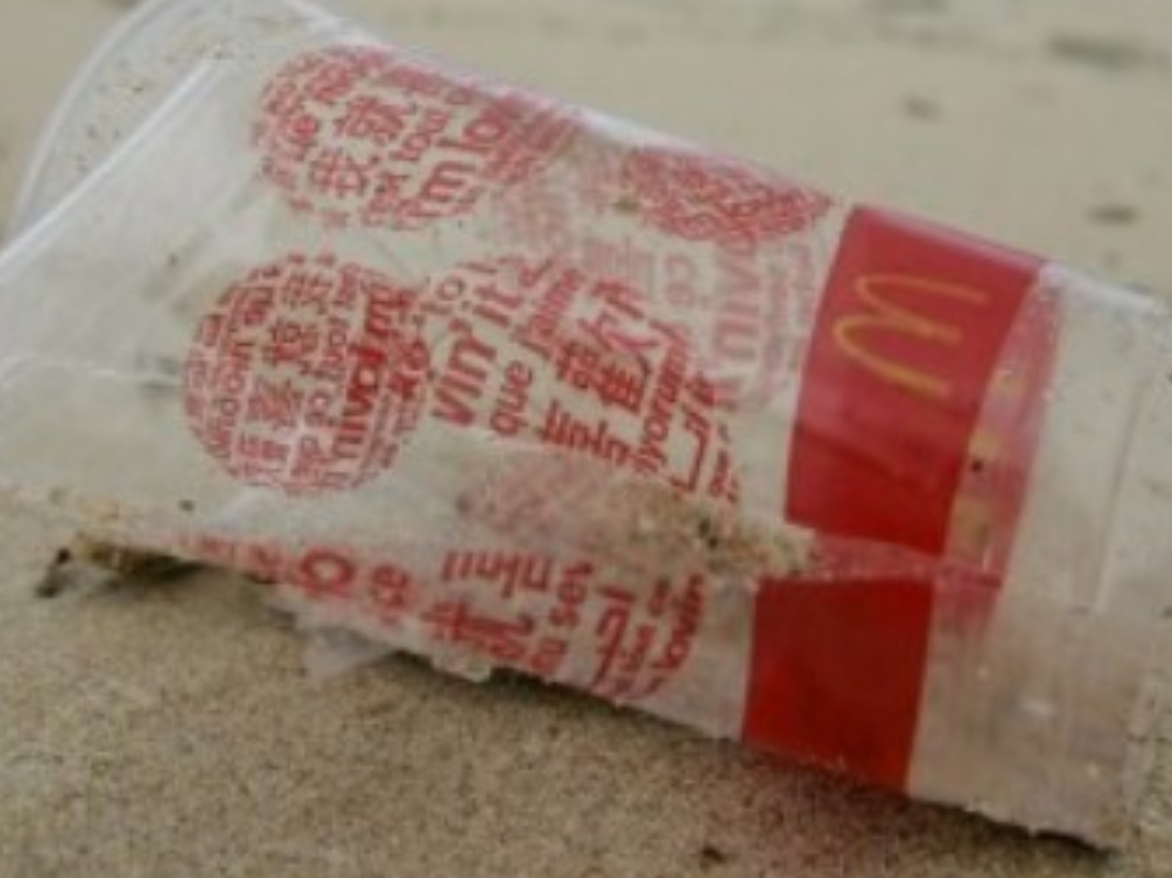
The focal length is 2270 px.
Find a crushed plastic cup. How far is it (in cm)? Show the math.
Location: (582, 411)
Edge pixels: (15, 232), (1170, 589)
Apparent size = sqrt((1170 - 15)^2 + (589 - 232)^2) = 1209 px
True size: about 13.0 cm
Distance = focal length * true size / apparent size = 2270 * 13.0 / 1209 = 24.4 cm
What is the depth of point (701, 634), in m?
0.240
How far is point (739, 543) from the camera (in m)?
0.234
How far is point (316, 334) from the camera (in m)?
0.248
